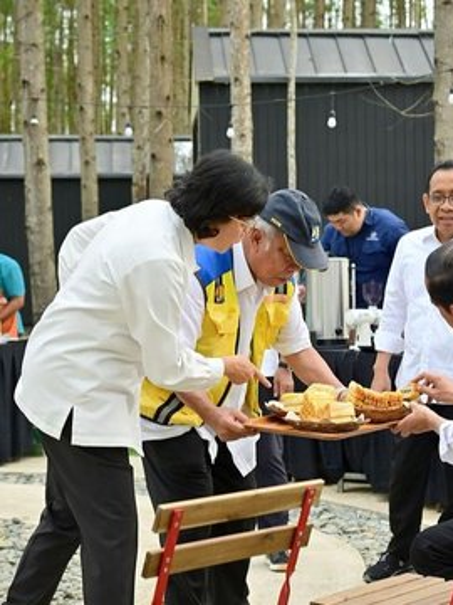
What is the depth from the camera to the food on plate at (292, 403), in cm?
468.6
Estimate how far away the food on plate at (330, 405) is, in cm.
447.7
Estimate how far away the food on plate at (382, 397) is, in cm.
464.8
